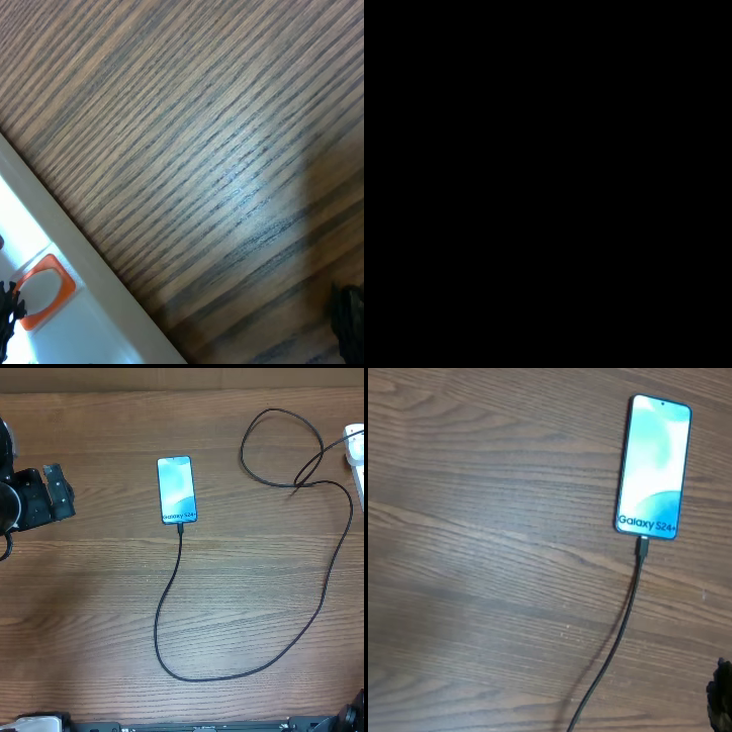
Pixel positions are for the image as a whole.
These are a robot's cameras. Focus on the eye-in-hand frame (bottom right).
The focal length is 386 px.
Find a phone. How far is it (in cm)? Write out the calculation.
Position in the image: (653, 466)
Edge pixels: (644, 536), (662, 400)
Size in the image = sqrt((662 - 644)^2 + (536 - 400)^2) = 137 px
Physical size ≈ 15.6 cm
Depth = focal length * physical size / size in the image = 386 * 15.6 / 137 = 44.0 cm
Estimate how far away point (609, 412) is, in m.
0.43
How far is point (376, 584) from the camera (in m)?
0.38
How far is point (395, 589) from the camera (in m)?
0.38
